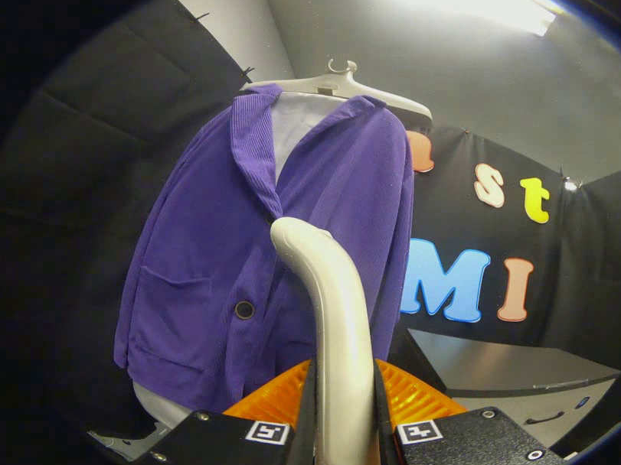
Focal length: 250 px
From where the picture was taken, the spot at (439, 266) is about 31 inches away.
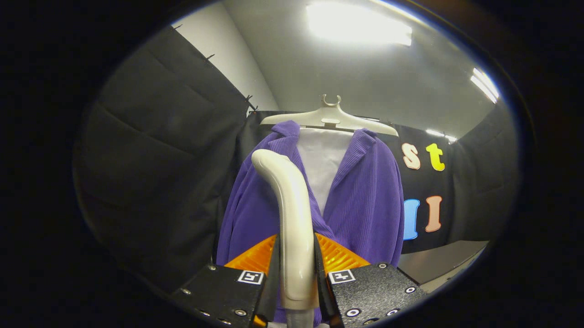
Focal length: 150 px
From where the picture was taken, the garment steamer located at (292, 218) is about 5 inches away.
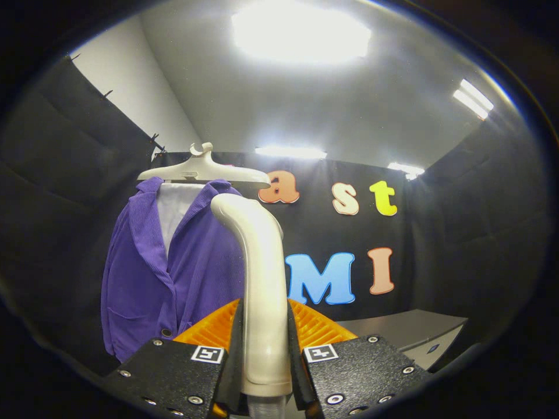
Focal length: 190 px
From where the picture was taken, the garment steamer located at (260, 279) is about 5 inches away.
